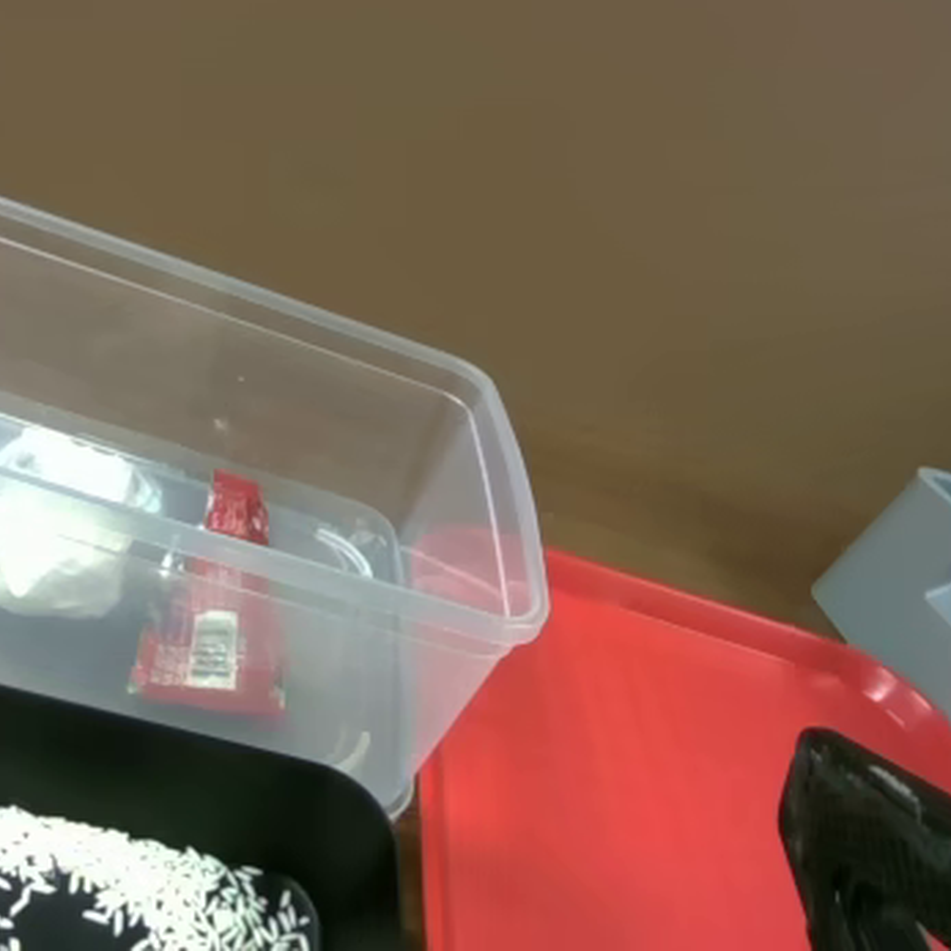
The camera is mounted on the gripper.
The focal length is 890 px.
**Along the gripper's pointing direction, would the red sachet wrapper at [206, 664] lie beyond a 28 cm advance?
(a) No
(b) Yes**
a

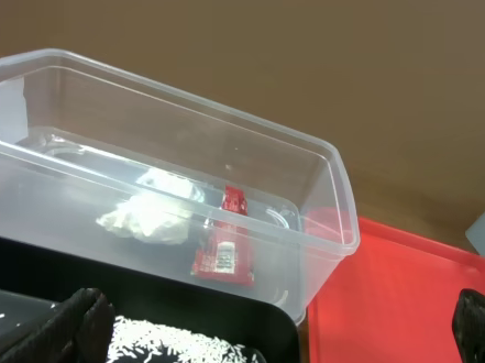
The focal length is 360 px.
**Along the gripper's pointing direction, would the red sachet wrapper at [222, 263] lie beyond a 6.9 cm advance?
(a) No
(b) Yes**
b

